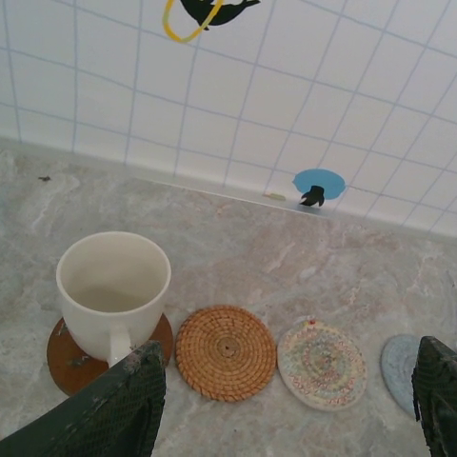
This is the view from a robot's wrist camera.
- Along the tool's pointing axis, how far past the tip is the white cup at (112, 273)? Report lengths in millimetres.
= 205
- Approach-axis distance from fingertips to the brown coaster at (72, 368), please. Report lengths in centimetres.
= 16.1
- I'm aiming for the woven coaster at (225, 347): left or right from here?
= left
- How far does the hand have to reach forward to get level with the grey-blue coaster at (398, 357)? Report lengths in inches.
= 10.3
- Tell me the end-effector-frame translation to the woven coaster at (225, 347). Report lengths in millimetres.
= 65 left, then 217 down, then 221 forward
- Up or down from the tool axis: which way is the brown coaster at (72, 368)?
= down
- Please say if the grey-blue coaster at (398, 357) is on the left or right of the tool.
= right
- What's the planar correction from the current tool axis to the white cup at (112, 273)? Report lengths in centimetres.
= 15.5 left, then 11.3 down
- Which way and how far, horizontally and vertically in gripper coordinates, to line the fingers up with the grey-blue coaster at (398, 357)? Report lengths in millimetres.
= 136 right, then 273 down
